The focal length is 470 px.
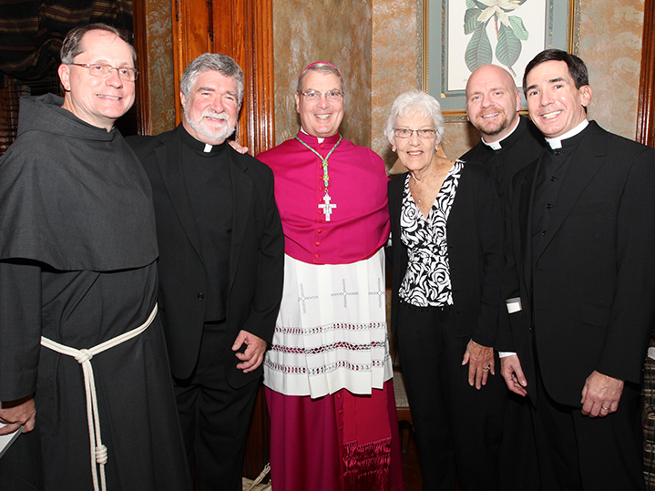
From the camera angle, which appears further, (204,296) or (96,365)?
(204,296)

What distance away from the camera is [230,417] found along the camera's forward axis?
206 centimetres

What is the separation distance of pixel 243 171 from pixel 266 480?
1.79 meters

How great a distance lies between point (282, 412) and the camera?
2.29 metres

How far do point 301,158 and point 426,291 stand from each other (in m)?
0.89

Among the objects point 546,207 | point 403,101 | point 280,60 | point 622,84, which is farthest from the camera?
point 622,84

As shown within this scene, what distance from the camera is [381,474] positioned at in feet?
7.69

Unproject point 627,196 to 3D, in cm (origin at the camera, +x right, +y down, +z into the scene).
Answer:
(103, -17, 162)

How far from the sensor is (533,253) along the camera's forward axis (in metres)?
1.85

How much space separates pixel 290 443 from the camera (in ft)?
7.47

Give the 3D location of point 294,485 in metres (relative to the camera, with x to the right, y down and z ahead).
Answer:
(-0.16, 1.17, 2.30)

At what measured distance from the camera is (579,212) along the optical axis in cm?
171

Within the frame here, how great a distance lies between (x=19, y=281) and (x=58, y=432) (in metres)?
0.50

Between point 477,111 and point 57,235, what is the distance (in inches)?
81.8

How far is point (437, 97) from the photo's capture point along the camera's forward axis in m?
4.00

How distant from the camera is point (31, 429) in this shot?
1.46 metres

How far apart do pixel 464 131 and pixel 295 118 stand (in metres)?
1.75

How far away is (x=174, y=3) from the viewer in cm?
234

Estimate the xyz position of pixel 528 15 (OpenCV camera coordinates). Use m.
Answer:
(1.58, -1.80, 3.69)

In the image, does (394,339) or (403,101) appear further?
(394,339)

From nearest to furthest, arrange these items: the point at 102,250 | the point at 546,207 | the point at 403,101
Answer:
the point at 102,250, the point at 546,207, the point at 403,101

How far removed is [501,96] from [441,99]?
1.61 m

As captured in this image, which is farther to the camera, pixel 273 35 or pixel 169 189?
pixel 273 35
